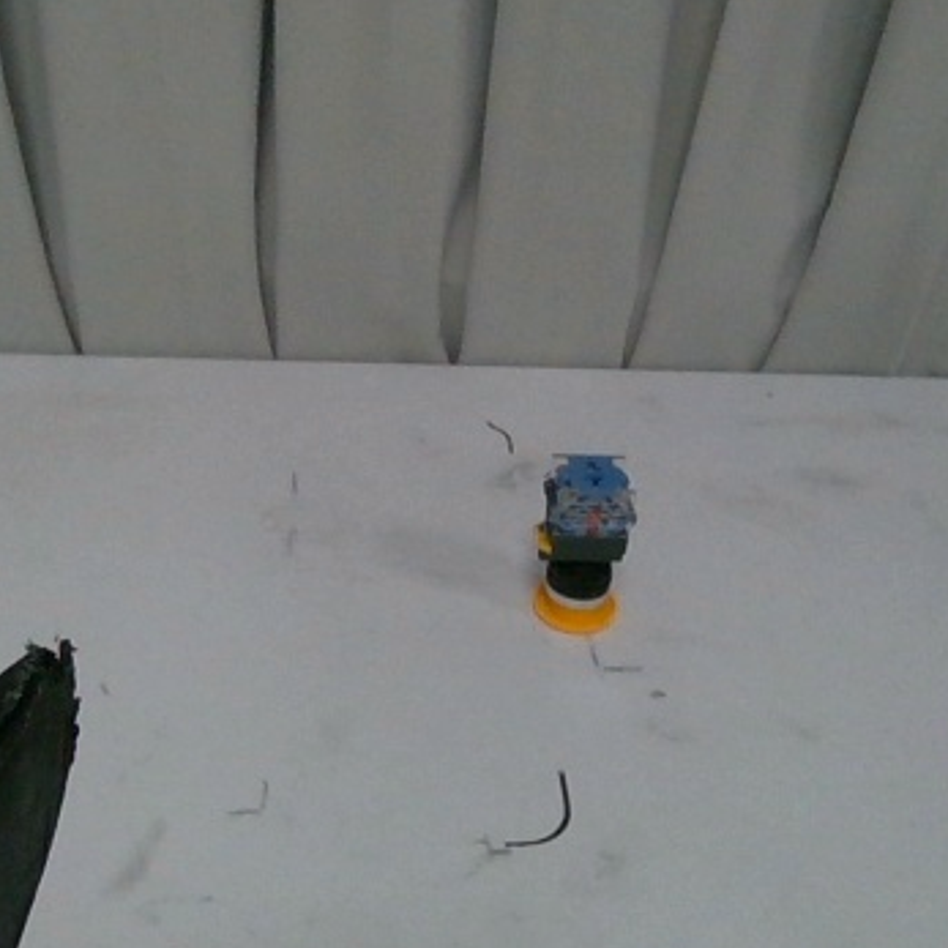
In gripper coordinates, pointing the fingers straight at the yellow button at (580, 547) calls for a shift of 6.6 centimetres right and 20.8 centimetres down.
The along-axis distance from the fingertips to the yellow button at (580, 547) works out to 30.1 centimetres.
